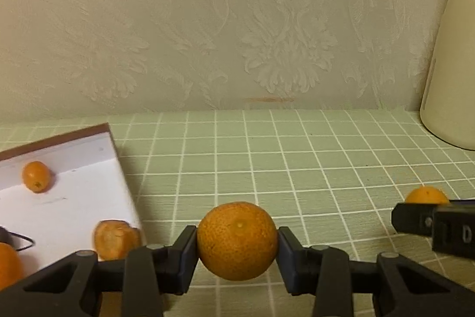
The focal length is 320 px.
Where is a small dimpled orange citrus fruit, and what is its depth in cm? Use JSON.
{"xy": [238, 240], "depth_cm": 13.0}
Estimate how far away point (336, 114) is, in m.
0.444
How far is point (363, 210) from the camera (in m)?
0.285
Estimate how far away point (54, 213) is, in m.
0.270
